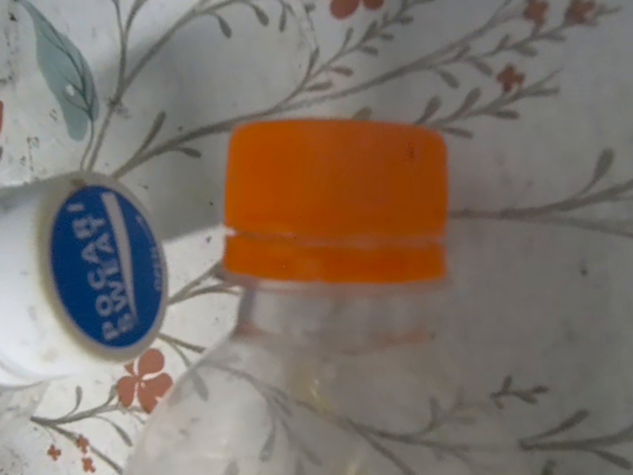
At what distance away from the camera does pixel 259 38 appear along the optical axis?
4.59 inches

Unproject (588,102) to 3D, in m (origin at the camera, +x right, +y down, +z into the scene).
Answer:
(0.044, -0.020, 0.095)

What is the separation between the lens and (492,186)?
3.99 inches

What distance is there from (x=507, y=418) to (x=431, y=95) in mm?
55

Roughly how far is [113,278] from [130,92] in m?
0.051

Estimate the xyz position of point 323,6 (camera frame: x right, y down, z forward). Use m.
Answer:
(0.001, -0.039, 0.111)

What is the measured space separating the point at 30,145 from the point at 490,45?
10.4cm

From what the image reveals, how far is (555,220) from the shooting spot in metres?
0.098

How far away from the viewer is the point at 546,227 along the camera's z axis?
98 millimetres

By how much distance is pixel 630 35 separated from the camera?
0.093 m

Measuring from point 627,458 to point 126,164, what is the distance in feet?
0.366

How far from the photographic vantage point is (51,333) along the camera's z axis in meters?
0.083

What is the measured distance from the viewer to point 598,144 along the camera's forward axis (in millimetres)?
95

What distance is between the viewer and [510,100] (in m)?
0.100

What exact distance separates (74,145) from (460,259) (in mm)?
88

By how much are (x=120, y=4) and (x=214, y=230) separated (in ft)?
0.159

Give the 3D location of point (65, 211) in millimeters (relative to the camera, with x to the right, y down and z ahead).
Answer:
(-37, -3, 87)

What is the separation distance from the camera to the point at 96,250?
0.296 feet
